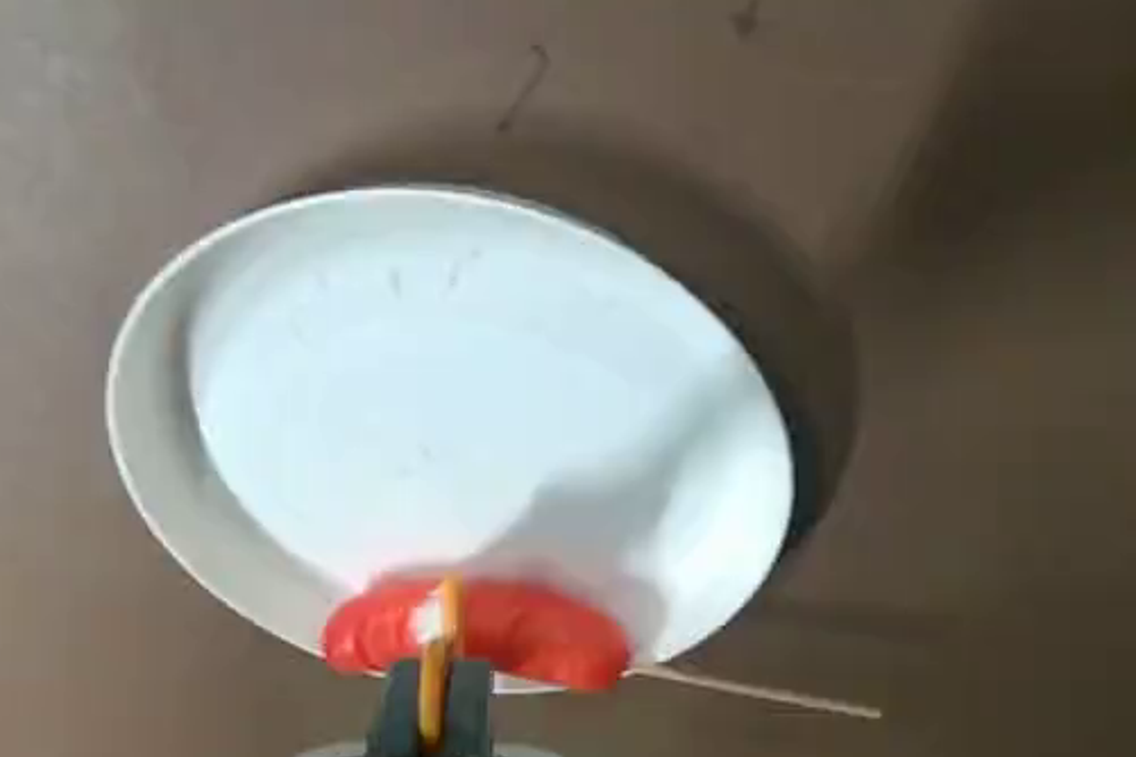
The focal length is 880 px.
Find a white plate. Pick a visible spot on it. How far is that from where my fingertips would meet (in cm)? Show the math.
Where the fingertips would meet: at (444, 701), depth ≈ 15.6 cm
White plate: at (377, 379), depth ≈ 23.3 cm
Ahead = object depth - fingertip depth = 23.3 - 15.6 = 7.7 cm
Right of the fingertips ≈ -2.2 cm
Down from the fingertips ≈ -5.8 cm
Distance = √(ahead² + right² + down²) = √(7.7² + (-2.2)² + (-5.8)²) = 9.9 cm
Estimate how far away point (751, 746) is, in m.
0.323
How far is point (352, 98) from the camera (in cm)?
19.0
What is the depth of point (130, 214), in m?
0.217
